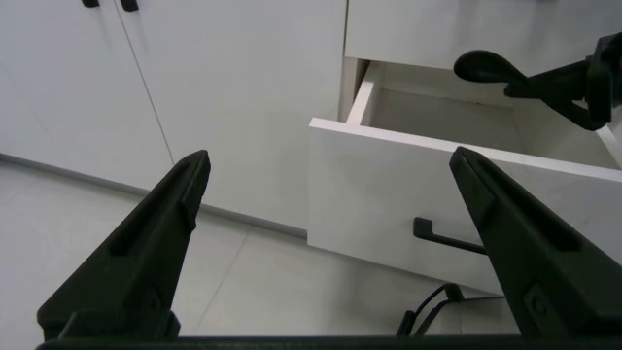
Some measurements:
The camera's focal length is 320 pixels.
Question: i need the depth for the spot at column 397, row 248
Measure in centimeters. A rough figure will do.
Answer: 42 centimeters

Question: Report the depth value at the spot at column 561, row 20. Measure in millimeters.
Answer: 374 millimeters

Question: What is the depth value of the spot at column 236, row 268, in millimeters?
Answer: 787 millimeters

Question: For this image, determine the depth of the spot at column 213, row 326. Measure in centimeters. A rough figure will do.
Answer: 71 centimeters

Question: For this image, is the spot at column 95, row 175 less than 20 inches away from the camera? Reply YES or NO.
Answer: NO

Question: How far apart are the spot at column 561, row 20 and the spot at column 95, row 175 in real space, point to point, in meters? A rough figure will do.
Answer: 1.01 meters

